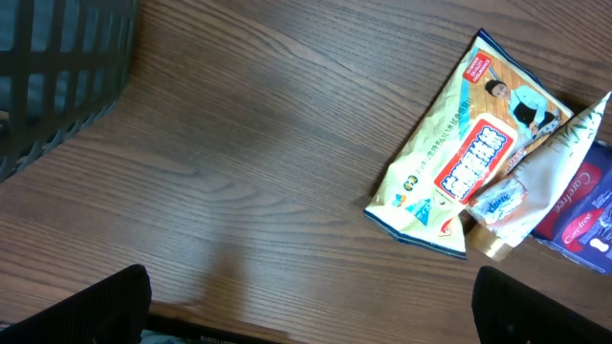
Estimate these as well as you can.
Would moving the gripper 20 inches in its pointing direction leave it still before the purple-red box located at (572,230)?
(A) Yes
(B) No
B
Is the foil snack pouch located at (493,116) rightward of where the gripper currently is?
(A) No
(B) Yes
B
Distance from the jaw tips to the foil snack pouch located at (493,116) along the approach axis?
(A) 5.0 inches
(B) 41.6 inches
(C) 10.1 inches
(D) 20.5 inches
C
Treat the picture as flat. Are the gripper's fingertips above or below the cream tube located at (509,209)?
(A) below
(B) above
A
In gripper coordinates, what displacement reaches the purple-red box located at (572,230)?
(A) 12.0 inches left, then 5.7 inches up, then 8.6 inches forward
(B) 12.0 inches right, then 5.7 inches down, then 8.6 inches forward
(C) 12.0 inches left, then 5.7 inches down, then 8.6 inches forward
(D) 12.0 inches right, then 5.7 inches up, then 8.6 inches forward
B
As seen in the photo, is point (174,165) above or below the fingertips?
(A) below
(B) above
B
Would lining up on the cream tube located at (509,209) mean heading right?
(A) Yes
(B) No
A
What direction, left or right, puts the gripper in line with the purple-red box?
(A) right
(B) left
A
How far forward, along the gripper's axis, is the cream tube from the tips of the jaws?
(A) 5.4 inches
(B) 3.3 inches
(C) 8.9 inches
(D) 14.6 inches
C
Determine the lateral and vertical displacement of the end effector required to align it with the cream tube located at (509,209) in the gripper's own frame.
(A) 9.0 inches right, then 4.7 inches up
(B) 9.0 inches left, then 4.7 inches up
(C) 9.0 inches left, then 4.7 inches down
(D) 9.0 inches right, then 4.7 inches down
D
